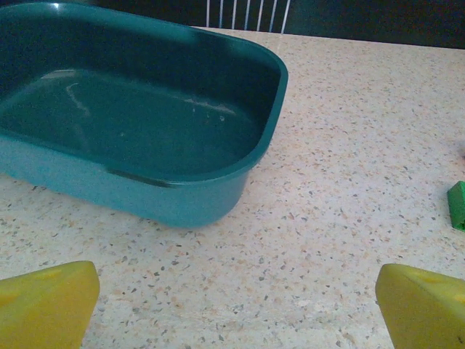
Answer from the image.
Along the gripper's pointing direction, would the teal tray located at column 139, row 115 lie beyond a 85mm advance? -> Yes
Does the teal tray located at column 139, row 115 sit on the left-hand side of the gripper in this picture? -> Yes
